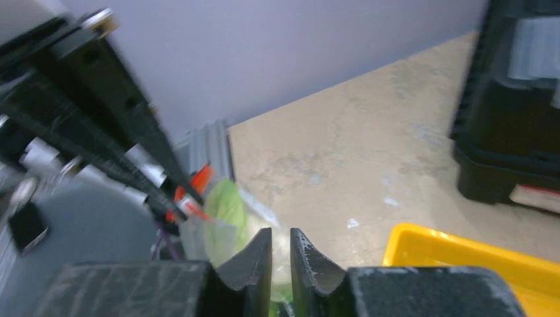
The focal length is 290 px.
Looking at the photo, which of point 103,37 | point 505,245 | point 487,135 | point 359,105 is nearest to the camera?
point 103,37

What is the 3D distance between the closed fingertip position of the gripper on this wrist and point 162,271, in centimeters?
11.6

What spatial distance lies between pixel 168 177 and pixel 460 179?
15.32 inches

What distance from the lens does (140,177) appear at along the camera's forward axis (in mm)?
183

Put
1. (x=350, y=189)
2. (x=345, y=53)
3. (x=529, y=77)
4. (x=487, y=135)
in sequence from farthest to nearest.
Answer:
(x=345, y=53) > (x=350, y=189) > (x=487, y=135) > (x=529, y=77)

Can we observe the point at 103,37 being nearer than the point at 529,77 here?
Yes

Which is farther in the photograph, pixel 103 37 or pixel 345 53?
pixel 345 53

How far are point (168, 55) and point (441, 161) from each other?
544 millimetres

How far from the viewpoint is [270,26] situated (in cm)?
56.9

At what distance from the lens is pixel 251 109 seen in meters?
0.704

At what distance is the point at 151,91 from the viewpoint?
2.033 ft

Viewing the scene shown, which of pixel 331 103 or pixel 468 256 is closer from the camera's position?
pixel 468 256

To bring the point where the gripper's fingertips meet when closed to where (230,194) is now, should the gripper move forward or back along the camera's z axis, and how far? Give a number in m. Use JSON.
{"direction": "forward", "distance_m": 0.145}

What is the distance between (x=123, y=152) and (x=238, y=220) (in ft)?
0.434

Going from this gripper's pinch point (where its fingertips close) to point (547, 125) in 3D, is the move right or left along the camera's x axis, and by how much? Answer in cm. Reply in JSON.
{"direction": "right", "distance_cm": 25.2}

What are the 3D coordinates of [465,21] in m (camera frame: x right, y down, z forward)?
(0.409, -0.319, 0.643)

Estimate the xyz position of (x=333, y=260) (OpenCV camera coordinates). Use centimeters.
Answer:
(7.2, 14.6, 42.4)

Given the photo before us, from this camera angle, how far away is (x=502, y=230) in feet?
1.246

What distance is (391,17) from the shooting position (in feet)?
1.986

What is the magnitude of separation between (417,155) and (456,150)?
13.9cm

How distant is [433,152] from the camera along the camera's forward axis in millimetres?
481

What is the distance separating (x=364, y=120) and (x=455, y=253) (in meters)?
0.304

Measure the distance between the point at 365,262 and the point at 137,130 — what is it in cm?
35.1

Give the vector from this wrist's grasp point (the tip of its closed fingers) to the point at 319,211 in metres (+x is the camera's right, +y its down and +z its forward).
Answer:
(0.061, 0.047, 0.333)

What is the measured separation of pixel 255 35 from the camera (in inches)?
22.75

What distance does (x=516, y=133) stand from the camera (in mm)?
289

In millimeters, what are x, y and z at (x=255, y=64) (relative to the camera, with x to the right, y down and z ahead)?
(-63, -212, 621)
